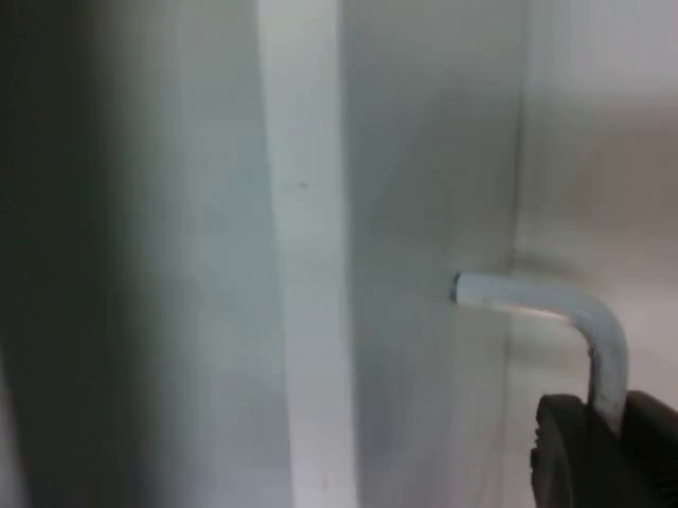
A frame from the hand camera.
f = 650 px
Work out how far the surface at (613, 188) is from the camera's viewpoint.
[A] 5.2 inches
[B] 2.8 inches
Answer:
A
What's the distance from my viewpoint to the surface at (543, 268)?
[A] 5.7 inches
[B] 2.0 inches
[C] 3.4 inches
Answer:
A
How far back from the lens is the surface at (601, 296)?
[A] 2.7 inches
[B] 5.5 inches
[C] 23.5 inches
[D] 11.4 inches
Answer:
B
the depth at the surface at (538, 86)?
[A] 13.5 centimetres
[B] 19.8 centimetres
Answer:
A
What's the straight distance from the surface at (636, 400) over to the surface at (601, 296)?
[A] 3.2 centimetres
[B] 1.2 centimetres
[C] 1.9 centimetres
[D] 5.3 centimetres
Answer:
A
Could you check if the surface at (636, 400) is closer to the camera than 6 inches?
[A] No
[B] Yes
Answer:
B
